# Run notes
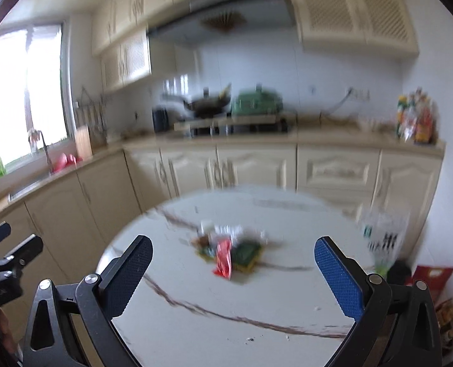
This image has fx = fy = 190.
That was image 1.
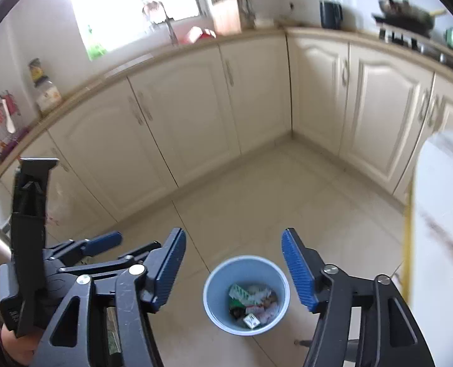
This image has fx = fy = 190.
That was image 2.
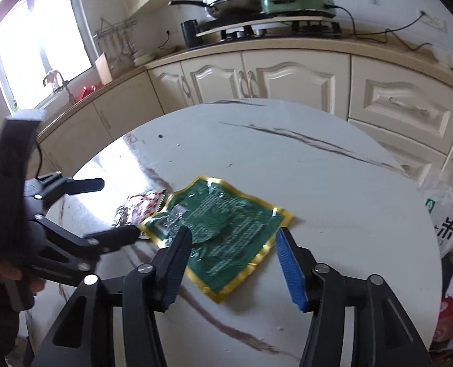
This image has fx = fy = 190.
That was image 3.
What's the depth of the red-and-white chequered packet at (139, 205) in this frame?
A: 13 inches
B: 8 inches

B: 8 inches

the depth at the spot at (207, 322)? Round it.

4 inches

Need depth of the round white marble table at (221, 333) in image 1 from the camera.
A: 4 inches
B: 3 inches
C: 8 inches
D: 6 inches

C: 8 inches

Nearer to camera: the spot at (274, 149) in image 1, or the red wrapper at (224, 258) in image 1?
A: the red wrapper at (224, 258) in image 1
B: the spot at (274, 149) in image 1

A: the red wrapper at (224, 258) in image 1

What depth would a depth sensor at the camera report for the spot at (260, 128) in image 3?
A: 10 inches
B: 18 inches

A: 10 inches

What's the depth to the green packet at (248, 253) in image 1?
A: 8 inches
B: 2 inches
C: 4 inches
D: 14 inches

D: 14 inches

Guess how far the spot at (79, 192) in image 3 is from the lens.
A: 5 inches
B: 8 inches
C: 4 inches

B: 8 inches

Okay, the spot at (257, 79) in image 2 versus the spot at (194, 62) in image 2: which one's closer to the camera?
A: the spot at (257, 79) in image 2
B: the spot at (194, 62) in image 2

B: the spot at (194, 62) in image 2

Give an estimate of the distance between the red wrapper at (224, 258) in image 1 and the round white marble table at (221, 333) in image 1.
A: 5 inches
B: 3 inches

A: 5 inches

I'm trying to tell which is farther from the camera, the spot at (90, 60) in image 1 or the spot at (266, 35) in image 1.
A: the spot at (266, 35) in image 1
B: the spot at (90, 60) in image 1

B: the spot at (90, 60) in image 1

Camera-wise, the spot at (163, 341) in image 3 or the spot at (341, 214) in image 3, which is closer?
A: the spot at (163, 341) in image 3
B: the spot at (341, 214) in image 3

A: the spot at (163, 341) in image 3

